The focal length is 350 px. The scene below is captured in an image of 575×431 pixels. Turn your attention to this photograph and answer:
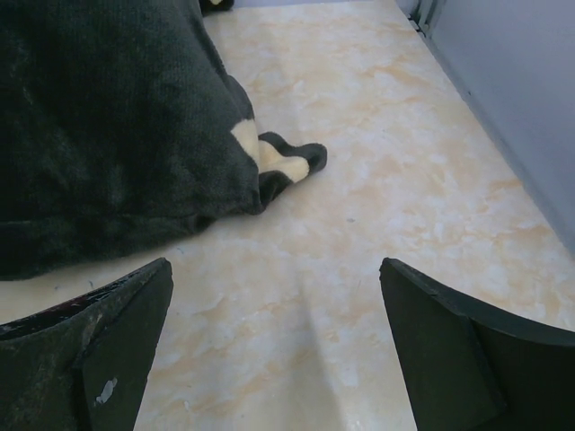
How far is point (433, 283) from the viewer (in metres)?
0.114

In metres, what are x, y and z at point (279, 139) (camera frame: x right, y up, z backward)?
(-0.006, 0.068, -0.304)

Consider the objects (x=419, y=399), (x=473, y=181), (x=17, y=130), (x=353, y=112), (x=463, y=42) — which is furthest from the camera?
(x=463, y=42)

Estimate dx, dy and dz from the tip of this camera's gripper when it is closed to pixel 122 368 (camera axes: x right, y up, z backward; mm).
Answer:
(-45, -24, 47)

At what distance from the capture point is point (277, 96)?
0.370 metres

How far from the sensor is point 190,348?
0.234 m

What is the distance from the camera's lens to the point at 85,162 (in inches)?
7.56

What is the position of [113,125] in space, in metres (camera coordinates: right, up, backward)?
(-0.093, 0.050, -0.187)

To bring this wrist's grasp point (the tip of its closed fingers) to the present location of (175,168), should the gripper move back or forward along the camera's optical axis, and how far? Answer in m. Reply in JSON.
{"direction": "forward", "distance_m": 0.057}

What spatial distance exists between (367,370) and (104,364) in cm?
18.3

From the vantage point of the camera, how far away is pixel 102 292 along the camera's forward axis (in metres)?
0.103

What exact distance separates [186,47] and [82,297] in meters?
0.167

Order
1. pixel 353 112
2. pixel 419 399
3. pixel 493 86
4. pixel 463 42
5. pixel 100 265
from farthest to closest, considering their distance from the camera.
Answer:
pixel 463 42 → pixel 493 86 → pixel 353 112 → pixel 100 265 → pixel 419 399

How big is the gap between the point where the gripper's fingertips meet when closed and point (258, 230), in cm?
13.7

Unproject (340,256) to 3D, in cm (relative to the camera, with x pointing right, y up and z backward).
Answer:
(4.1, -3.0, -27.6)

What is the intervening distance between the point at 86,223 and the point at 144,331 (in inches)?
4.99

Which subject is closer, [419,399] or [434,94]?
[419,399]

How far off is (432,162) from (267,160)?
161 millimetres

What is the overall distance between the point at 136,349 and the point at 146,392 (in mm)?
132

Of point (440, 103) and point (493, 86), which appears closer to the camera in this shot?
point (440, 103)

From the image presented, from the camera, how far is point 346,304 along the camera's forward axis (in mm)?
255

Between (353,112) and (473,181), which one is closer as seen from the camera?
(473,181)

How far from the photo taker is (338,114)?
0.361 meters

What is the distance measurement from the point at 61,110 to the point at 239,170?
0.100 m

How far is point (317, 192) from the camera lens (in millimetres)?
307

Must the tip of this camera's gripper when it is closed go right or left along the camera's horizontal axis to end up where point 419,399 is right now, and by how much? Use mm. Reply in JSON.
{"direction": "right", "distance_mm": 46}

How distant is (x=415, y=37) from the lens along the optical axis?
0.444 meters
